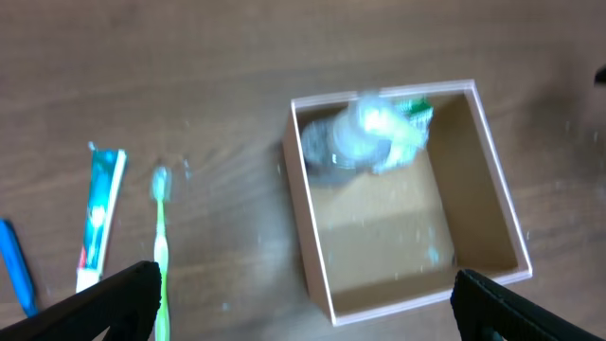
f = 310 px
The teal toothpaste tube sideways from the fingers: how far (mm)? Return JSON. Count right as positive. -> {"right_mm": -212}
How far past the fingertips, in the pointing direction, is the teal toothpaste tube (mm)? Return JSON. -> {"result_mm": 231}
